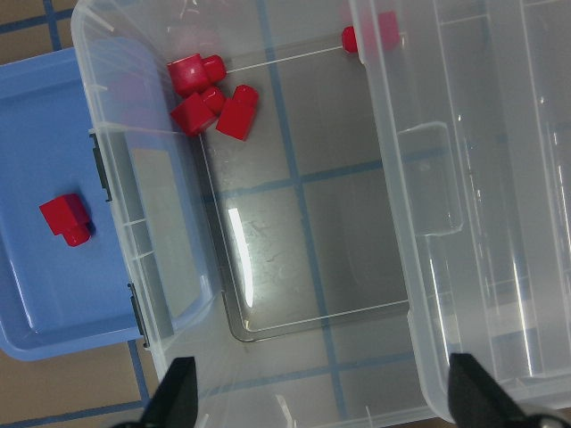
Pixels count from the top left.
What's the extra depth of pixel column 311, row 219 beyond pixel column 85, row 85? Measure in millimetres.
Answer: 176
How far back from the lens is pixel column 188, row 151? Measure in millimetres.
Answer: 468
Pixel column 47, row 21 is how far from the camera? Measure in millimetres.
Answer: 469
